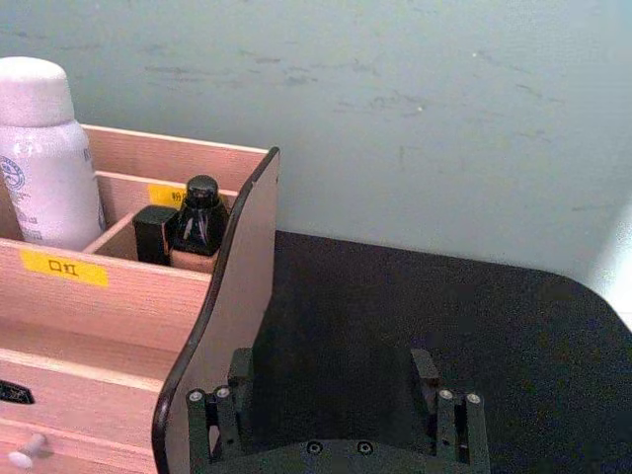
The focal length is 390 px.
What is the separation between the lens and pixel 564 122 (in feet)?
1.171

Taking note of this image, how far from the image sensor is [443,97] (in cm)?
36.0

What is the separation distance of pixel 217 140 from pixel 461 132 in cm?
24.8

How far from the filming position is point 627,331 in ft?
1.170

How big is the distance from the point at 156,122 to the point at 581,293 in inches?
18.90

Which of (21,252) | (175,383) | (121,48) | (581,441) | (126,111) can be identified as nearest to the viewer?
(175,383)

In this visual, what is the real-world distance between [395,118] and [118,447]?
337 millimetres

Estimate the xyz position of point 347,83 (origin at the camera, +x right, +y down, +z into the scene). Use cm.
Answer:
(3.2, -14.6, 36.7)

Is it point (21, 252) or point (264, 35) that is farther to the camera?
point (264, 35)

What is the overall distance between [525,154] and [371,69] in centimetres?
17.1

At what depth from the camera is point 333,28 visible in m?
0.344

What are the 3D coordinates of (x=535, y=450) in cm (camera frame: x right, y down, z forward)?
(14.5, 13.9, 25.1)

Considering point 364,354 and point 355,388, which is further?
point 364,354

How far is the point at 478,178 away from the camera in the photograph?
39.5 centimetres

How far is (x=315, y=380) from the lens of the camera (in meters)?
0.280

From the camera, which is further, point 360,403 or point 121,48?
point 121,48

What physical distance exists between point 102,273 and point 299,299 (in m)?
0.181

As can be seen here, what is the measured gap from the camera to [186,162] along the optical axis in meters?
0.291

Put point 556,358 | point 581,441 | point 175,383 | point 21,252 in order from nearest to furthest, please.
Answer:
point 175,383
point 21,252
point 581,441
point 556,358

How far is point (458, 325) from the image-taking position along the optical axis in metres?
0.343

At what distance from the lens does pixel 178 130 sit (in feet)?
1.359

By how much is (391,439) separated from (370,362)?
62 mm

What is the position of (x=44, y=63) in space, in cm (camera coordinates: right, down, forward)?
(-13.8, -9.0, 19.8)
